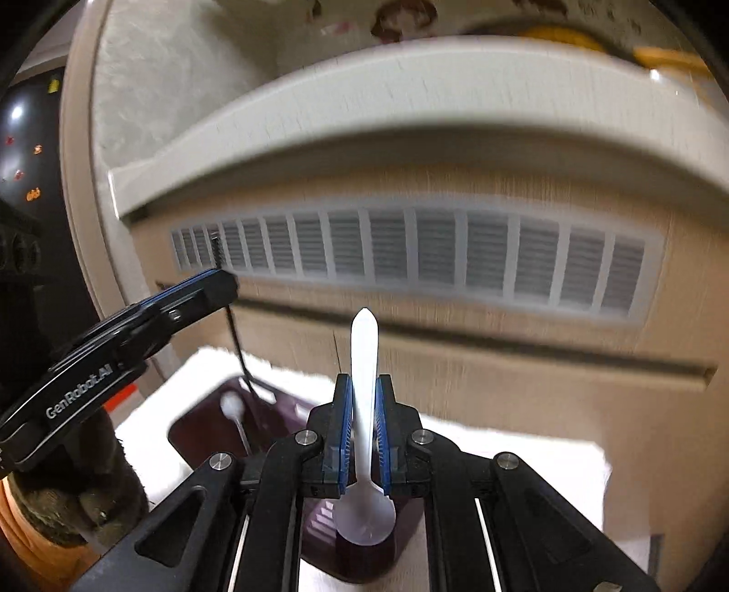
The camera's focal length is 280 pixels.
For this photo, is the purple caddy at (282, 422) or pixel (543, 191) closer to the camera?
pixel (543, 191)
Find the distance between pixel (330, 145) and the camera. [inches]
around 7.6 inches
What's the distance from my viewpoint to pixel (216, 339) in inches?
around 16.8 inches
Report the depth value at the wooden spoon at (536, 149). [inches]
I'd need a view that shows the wooden spoon, and this one doesn't.
